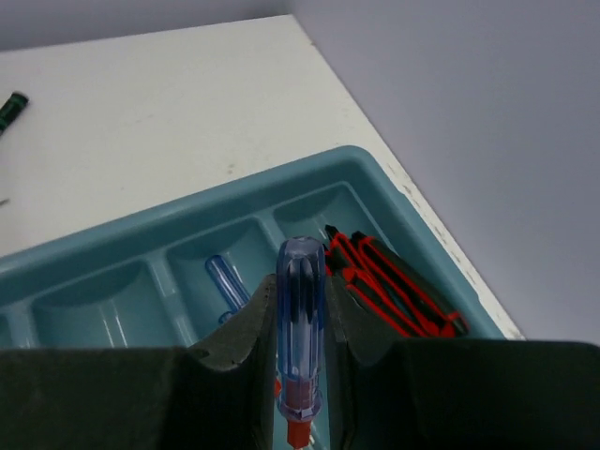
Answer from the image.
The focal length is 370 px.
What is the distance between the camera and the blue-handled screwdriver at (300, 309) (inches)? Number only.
5.7

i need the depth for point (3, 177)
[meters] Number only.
0.425

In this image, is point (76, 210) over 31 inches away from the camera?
No.

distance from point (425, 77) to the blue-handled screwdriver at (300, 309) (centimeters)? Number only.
41.6

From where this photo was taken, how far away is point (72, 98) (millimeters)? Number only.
498

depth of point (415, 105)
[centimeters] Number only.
49.2

